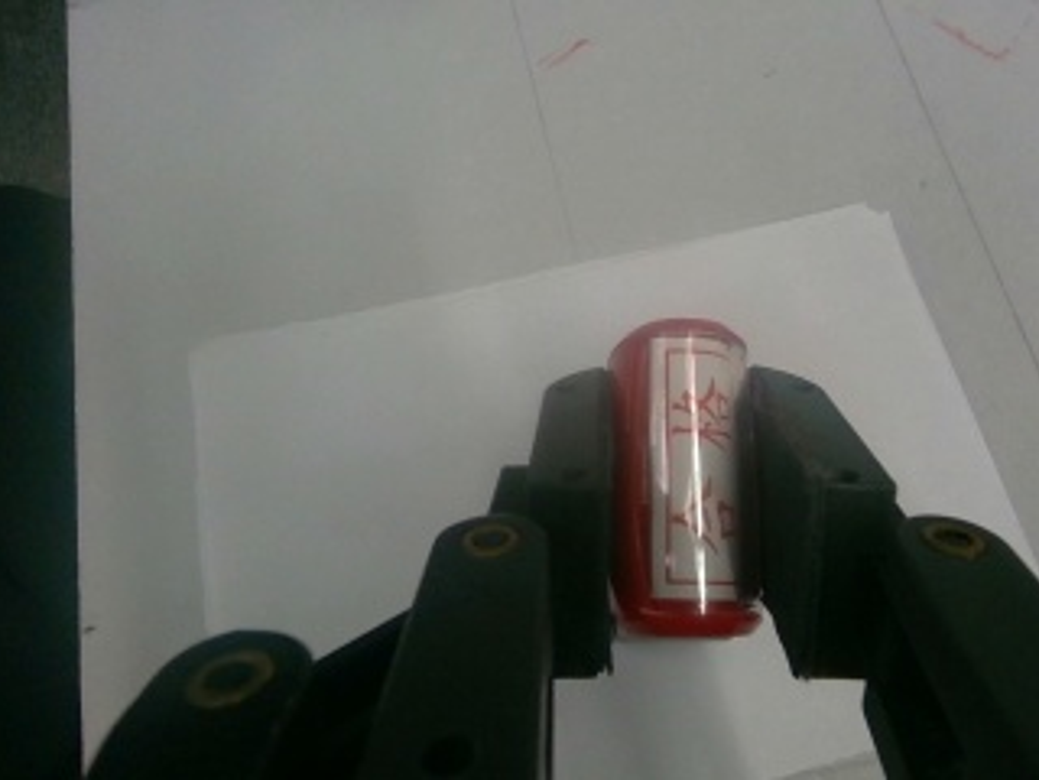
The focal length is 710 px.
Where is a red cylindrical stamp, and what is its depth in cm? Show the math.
Pixel: (676, 365)
Endpoints: (673, 319), (688, 634)
Size in pixels = sqrt((688 - 673)^2 + (634 - 319)^2) = 315 px
Physical size ≈ 4.5 cm
Distance from the camera = focal length * physical size / size in pixels = 710 * 4.5 / 315 = 10.1 cm
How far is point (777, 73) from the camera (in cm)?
17.3
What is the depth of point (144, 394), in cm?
14.3
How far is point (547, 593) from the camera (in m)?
0.064
